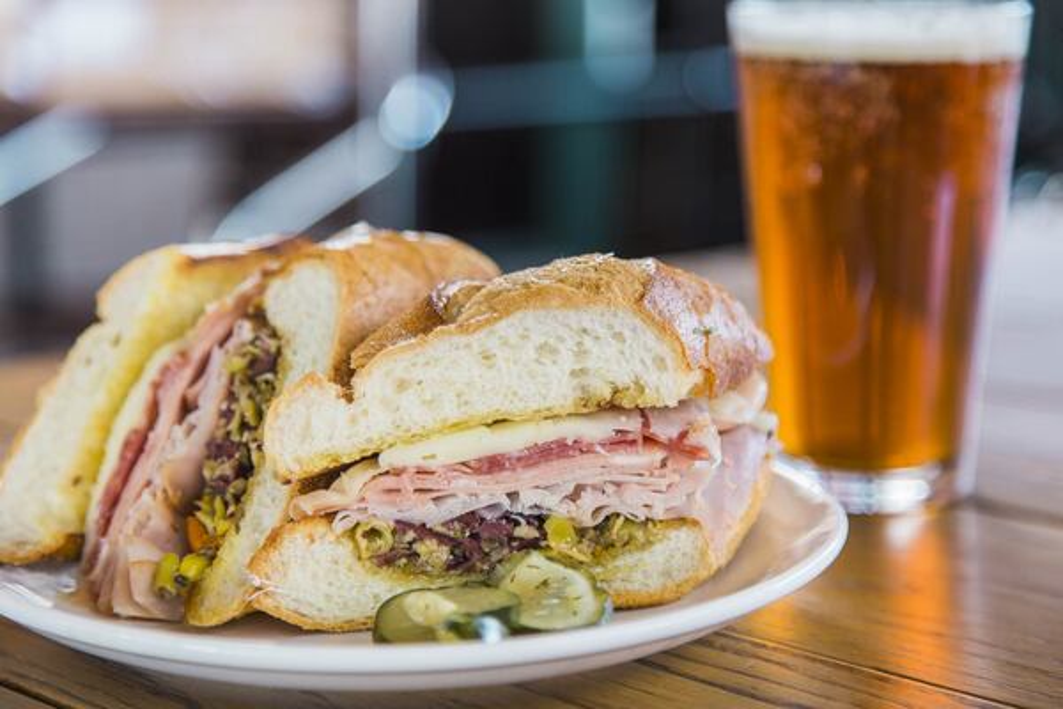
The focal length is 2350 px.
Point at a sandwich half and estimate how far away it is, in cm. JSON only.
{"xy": [525, 444], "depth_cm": 59.8}
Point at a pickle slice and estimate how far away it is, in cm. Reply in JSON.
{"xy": [443, 615], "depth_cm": 55.8}
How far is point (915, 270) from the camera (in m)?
0.75
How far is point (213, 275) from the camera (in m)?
0.70
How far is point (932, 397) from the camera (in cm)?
76.6
